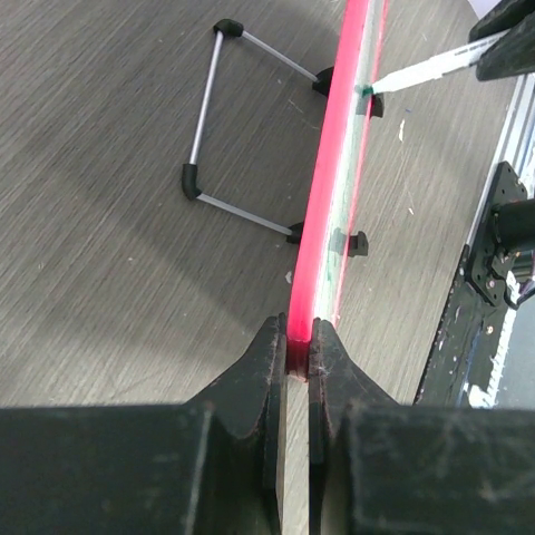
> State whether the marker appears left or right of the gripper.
Right.
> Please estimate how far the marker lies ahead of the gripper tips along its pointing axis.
137 mm.
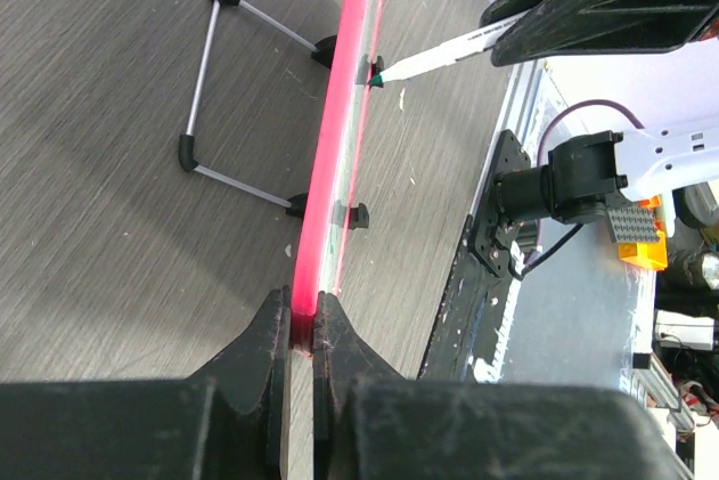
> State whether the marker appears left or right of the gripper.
Right.
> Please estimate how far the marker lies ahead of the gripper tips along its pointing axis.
122 mm.
